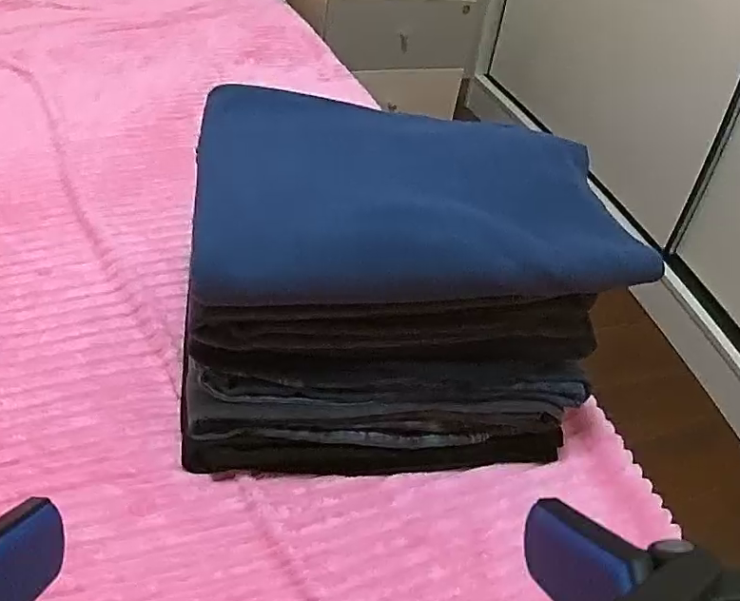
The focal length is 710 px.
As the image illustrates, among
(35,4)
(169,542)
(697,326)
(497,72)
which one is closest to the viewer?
(169,542)

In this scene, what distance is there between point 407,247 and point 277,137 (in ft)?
0.510

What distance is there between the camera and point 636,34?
5.091 feet

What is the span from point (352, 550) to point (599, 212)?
335mm

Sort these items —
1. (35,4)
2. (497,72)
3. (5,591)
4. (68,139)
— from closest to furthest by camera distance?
(5,591)
(68,139)
(35,4)
(497,72)

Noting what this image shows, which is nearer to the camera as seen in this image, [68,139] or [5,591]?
[5,591]

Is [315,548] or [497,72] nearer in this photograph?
[315,548]

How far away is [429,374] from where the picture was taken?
554 millimetres

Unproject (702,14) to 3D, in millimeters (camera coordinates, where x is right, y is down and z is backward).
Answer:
(738, -625, -1346)

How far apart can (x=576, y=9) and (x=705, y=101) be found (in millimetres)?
489

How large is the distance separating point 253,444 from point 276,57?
31.88 inches

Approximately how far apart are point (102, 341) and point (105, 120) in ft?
1.426

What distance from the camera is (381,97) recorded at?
176.6cm

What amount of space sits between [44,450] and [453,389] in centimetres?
34.6

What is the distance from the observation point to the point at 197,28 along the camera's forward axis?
1.224 m

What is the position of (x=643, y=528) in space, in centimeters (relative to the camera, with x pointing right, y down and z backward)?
(25.5, 20.4, -59.5)

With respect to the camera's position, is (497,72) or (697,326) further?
(497,72)

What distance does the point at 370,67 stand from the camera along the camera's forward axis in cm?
169.4

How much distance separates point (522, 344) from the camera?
55.9 cm

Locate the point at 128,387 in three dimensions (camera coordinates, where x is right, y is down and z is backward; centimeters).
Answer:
(-21.8, 7.8, -61.6)

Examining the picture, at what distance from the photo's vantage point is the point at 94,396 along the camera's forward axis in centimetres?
60.2

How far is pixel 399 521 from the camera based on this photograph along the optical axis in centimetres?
56.3

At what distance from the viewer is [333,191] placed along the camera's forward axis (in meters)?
0.515
